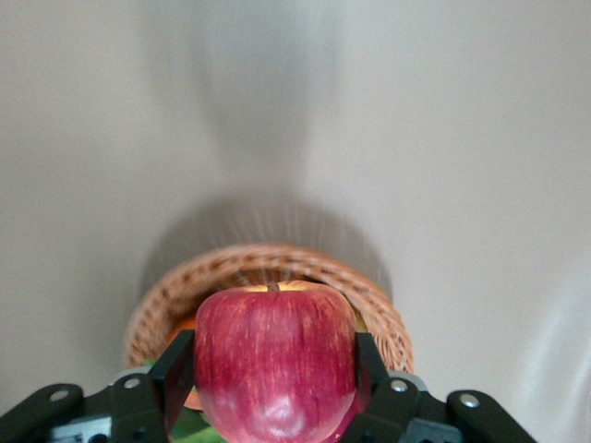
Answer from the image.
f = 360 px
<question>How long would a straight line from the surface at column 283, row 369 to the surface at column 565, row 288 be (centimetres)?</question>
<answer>35.5</answer>
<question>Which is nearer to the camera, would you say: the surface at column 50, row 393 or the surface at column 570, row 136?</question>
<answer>surface at column 50, row 393</answer>
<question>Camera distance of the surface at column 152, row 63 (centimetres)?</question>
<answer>28.5</answer>
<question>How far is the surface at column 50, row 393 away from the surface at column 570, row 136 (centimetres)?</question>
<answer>38.9</answer>
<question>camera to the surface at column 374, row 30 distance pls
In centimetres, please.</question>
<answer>28.0</answer>
